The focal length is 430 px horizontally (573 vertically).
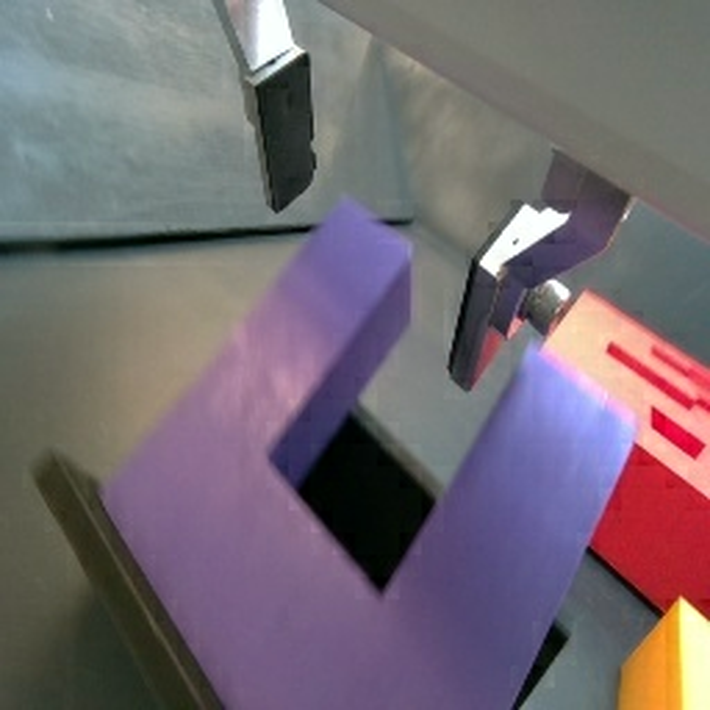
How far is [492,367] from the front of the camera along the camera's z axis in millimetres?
351

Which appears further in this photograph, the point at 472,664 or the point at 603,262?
the point at 603,262

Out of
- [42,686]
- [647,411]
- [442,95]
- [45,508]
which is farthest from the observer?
[442,95]

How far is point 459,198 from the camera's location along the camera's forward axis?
538mm

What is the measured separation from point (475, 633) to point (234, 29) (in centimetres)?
13.7

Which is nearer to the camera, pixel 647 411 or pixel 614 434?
pixel 614 434

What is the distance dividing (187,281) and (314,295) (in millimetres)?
167

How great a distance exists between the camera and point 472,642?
0.090 m

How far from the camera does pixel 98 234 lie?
0.248 metres

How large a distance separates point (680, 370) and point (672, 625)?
253 millimetres

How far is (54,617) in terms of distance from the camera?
0.120 m

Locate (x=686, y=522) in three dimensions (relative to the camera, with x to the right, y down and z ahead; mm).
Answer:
(159, 59, 201)

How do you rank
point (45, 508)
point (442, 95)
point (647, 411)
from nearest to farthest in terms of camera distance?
point (45, 508) < point (647, 411) < point (442, 95)

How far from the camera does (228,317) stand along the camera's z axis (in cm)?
25.8

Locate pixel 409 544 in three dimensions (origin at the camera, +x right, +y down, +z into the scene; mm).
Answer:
(20, 46, 140)

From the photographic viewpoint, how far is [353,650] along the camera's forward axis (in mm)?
92

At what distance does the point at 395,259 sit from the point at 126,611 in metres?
0.097

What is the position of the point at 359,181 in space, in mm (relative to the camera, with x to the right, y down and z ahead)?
(13, -145, 484)

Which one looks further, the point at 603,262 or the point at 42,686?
the point at 603,262

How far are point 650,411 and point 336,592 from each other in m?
0.232

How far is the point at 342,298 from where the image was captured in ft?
0.420

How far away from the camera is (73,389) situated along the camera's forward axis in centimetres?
17.7

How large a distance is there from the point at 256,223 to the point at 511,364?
0.232 meters
